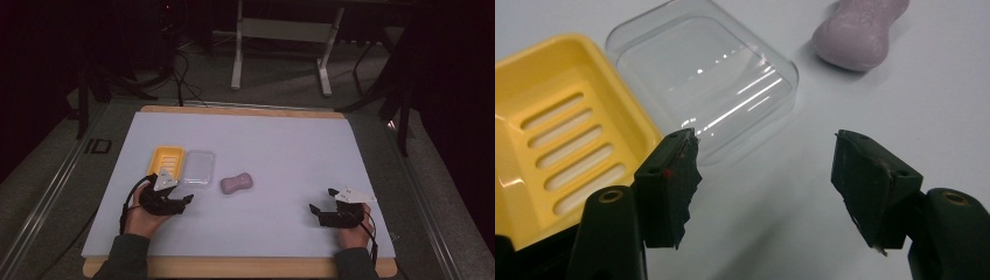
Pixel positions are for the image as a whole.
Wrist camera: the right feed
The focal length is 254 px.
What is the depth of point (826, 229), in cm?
13.6
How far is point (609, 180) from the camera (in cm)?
14.9
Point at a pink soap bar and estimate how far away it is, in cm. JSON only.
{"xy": [861, 32], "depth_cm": 16.4}
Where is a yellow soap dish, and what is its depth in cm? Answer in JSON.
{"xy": [559, 145], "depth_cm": 15.9}
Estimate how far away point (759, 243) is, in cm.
13.4
